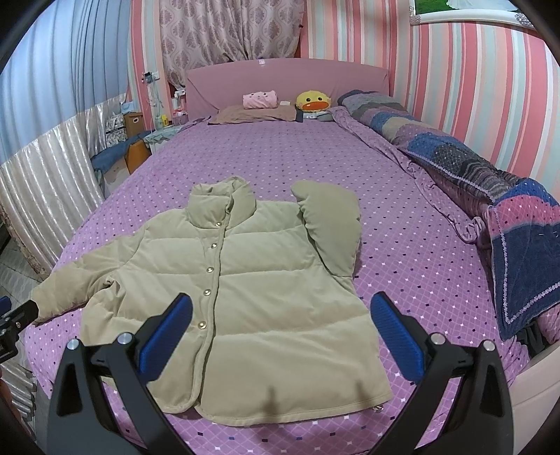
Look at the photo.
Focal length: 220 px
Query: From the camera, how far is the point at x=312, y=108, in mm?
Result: 1627 millimetres.
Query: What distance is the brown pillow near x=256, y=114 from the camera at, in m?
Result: 1.585 metres.
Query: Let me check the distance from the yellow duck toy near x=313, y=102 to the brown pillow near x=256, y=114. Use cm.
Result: 50.3 centimetres.
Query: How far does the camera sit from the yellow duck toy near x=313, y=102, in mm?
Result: 1591 millimetres.
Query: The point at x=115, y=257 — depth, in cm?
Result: 45.2 centimetres.
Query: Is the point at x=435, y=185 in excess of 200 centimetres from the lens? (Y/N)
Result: N.
